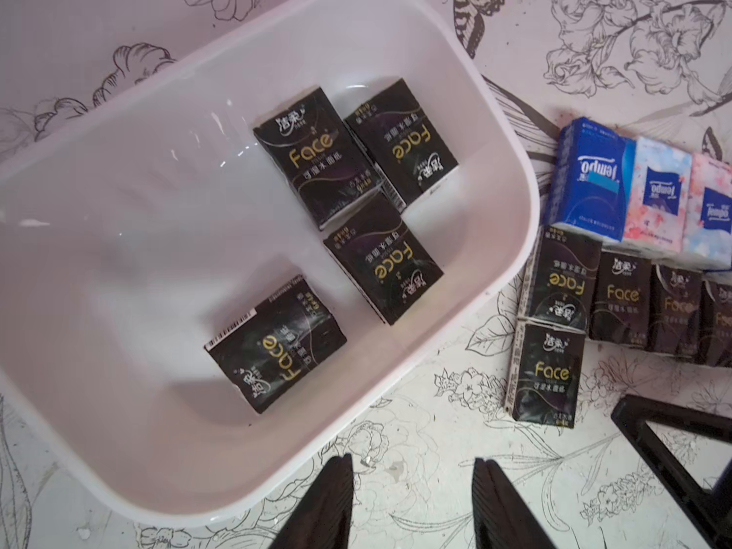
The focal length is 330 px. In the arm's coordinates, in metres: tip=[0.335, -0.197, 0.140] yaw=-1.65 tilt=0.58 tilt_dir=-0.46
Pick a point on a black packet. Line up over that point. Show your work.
Black packet: pixel (288, 334)
Spot straight below the gripper: (368, 383)
Error right in the image ≈ -0.048 m
Error up in the image ≈ 0.032 m
Image right, in the arm's axes = (cos(yaw), sin(yaw)) = (cos(-1.65), sin(-1.65)) = (-0.079, -0.997)
Image up, in the arm's axes = (-sin(yaw), cos(yaw)) = (0.997, -0.079)
Move = error right × image right + error up × image up = -0.048 × (-0.079, -0.997) + 0.032 × (0.997, -0.079) = (0.036, 0.045) m
New position = tip + move = (0.335, -0.197) + (0.036, 0.045) = (0.371, -0.152) m
Length of the move = √(0.036² + 0.045²) = 0.058 m
Already lined up (within 0.02 m)? 0.058 ≥ 0.02, so no
